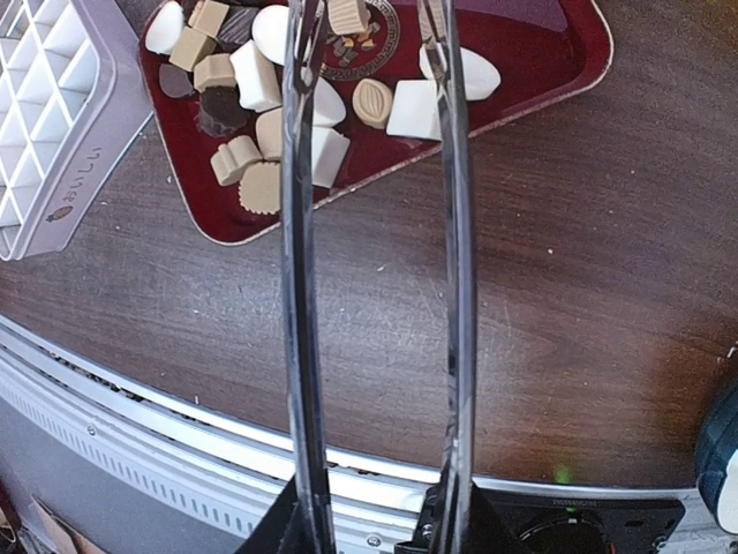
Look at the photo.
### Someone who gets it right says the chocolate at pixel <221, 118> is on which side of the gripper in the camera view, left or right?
left

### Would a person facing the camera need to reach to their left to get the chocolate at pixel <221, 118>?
no

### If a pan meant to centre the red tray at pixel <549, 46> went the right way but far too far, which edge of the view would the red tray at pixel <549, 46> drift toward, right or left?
left

